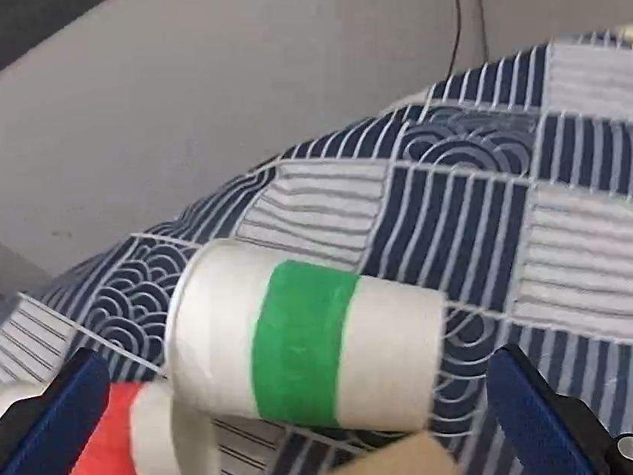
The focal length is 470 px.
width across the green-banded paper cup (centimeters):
6
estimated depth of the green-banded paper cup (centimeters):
15
